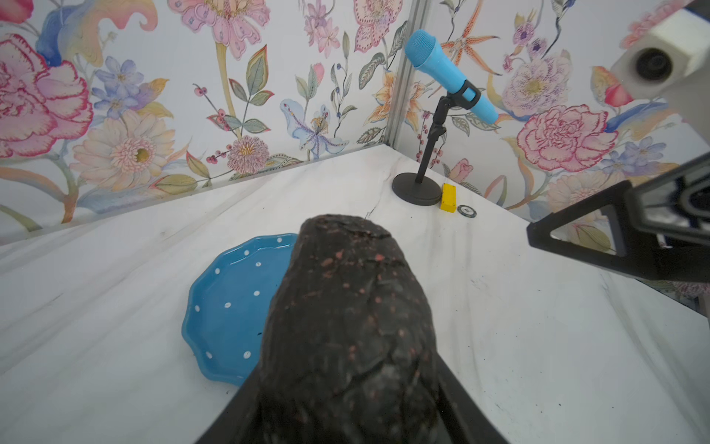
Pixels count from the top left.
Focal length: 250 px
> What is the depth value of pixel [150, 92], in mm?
376 millimetres
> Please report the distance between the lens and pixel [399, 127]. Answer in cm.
79.6 centimetres
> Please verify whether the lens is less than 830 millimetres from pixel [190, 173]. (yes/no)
yes
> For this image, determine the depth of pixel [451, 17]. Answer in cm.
60.6 centimetres
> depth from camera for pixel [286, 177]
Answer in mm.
538 millimetres
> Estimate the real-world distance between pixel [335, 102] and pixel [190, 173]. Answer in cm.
35.6 centimetres
